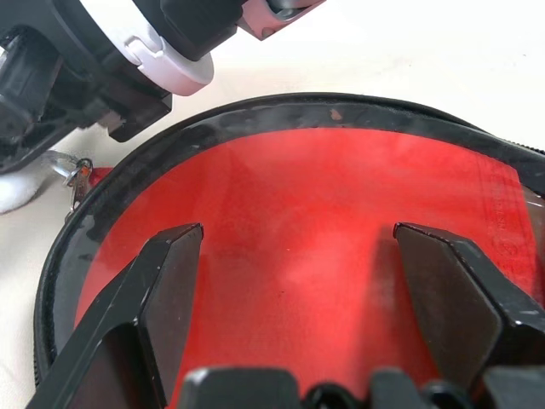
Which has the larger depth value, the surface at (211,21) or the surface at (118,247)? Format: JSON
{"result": "surface at (118,247)"}
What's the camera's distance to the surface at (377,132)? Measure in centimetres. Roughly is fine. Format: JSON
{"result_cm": 14}
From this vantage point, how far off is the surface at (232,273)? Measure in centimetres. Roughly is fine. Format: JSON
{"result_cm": 11}
